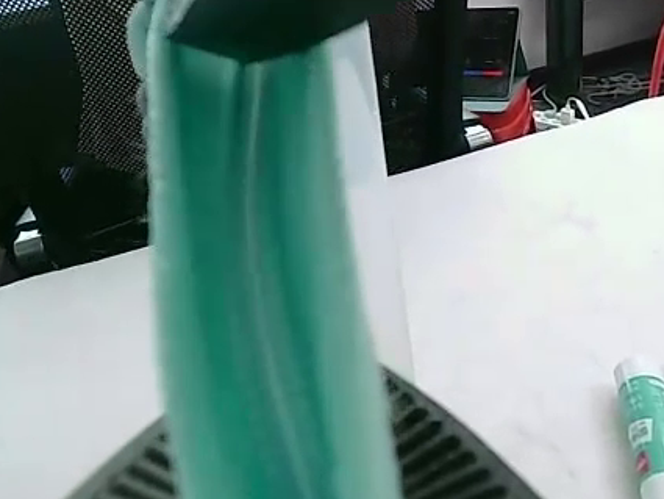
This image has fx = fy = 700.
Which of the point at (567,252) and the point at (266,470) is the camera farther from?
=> the point at (567,252)
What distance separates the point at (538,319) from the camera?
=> 360 millimetres
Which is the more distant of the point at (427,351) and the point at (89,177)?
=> the point at (89,177)
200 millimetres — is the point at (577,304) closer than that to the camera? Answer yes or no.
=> no
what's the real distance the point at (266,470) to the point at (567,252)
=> 348 millimetres
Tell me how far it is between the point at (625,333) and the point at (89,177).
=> 515 millimetres
